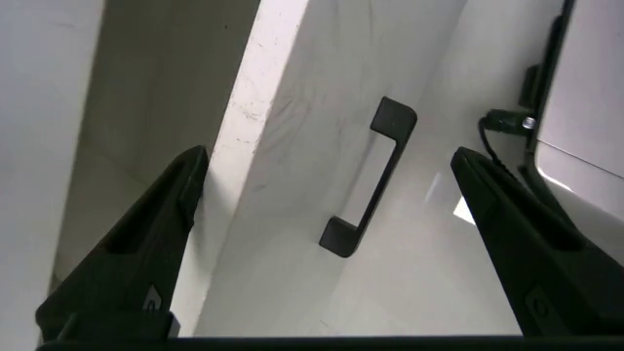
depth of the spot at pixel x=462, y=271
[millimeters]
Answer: 554
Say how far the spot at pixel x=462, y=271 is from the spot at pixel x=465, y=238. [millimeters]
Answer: 59
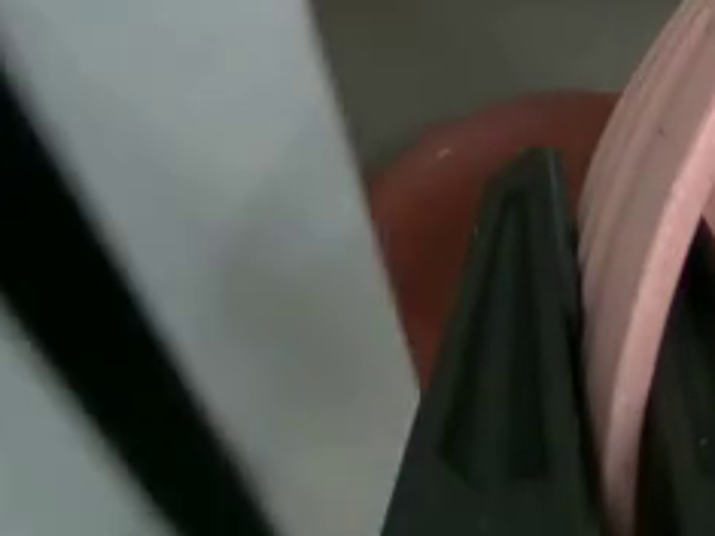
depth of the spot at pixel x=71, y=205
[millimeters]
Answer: 90
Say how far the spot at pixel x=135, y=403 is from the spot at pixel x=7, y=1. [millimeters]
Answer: 39
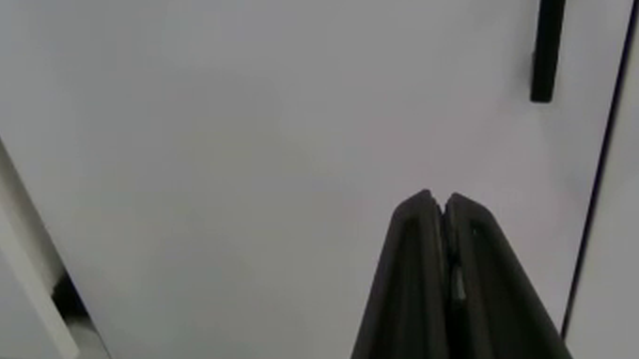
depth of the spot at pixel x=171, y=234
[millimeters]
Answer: 444
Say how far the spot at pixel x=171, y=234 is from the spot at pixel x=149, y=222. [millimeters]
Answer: 17
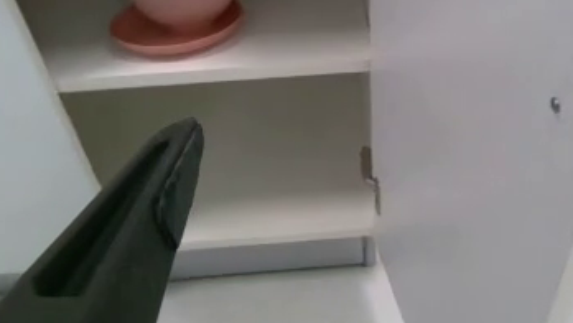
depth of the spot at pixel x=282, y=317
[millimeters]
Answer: 830
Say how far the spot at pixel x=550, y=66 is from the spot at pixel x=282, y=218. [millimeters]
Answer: 609
